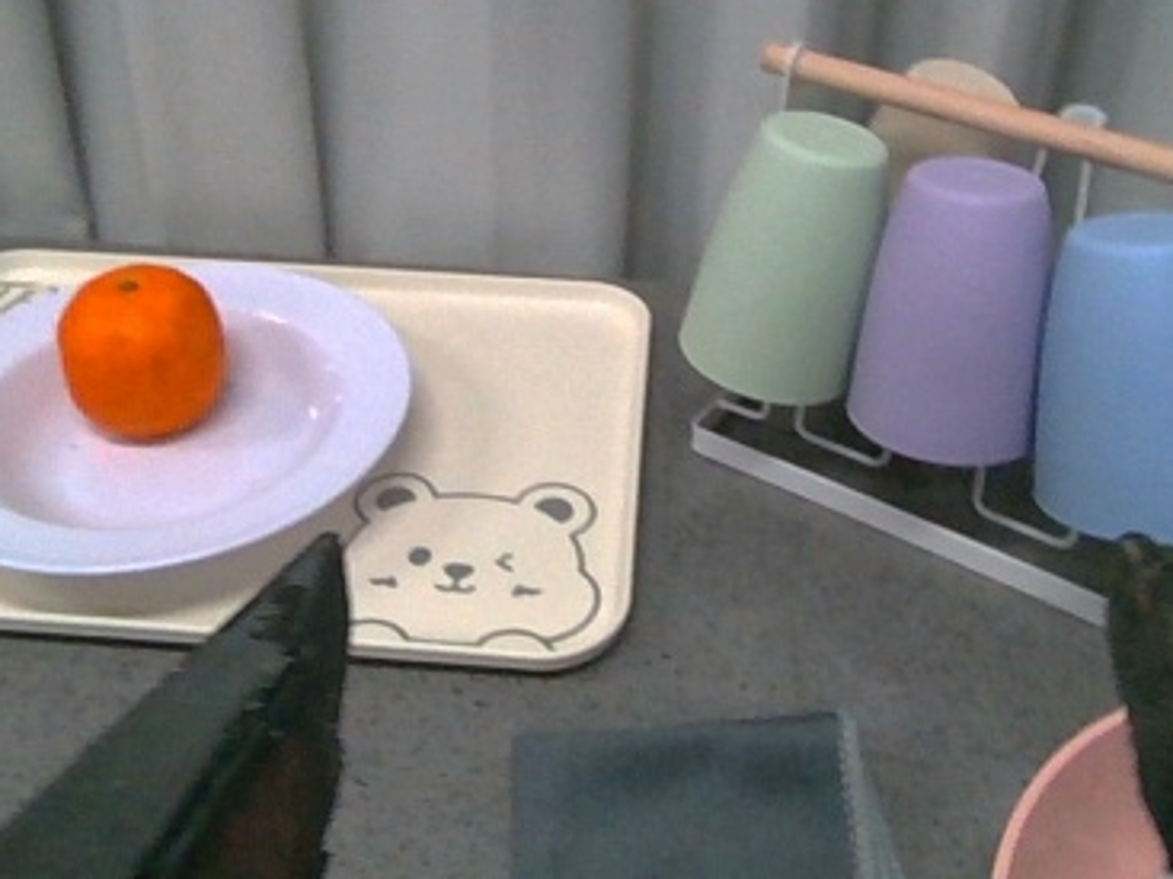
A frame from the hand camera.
**Can you tell how far the orange at (142,330) is from the camera?
(A) 6.0 centimetres (B) 56.0 centimetres (C) 26.6 centimetres (D) 12.6 centimetres**
(B)

**What is the depth value of the plate at (1,471)?
(A) 530.0 centimetres (B) 57.0 centimetres (C) 119.8 centimetres (D) 252.0 centimetres**
(B)

**In the real world, how wide is the orange at (142,330)?
(A) 3.6 centimetres (B) 5.1 centimetres (C) 2.6 centimetres (D) 7.1 centimetres**
(D)

